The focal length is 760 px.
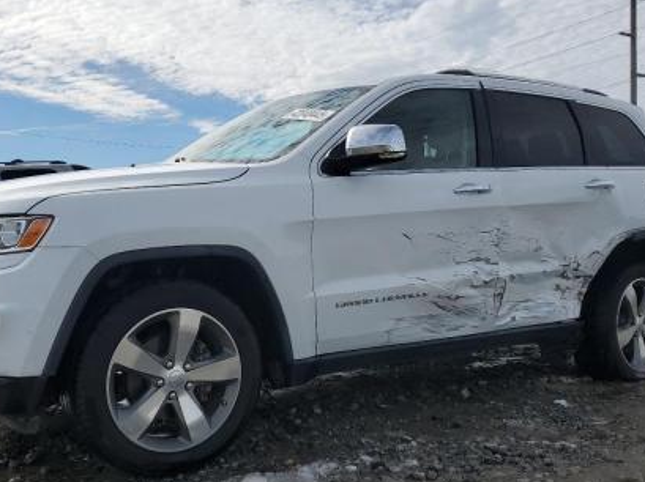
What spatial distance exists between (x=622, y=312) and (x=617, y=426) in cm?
109

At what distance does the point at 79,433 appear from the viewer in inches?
121

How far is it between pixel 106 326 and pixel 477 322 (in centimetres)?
207

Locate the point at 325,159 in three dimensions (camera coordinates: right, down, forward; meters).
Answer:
(0.01, -0.39, 3.75)

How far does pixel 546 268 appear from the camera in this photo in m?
4.55

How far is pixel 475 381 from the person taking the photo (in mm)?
5051

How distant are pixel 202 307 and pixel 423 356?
1310mm

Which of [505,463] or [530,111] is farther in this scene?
[530,111]

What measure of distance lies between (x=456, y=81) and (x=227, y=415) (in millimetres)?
2386

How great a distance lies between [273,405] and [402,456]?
40.5 inches

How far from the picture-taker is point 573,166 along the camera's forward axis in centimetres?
490

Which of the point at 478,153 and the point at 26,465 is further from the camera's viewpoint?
the point at 478,153

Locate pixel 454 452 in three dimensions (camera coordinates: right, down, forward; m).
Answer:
(0.64, 1.03, 3.68)

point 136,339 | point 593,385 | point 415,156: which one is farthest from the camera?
point 593,385

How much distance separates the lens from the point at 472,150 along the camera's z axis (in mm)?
4444

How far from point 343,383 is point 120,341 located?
2130mm

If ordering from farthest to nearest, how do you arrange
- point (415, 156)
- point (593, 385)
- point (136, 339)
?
point (593, 385) → point (415, 156) → point (136, 339)

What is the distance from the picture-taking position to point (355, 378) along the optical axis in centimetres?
504

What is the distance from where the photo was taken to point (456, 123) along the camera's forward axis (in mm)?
4450

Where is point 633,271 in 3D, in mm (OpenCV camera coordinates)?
(2012, 205, 5037)

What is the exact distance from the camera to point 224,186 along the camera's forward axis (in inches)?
135

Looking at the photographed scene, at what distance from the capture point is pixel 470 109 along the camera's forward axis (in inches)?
178
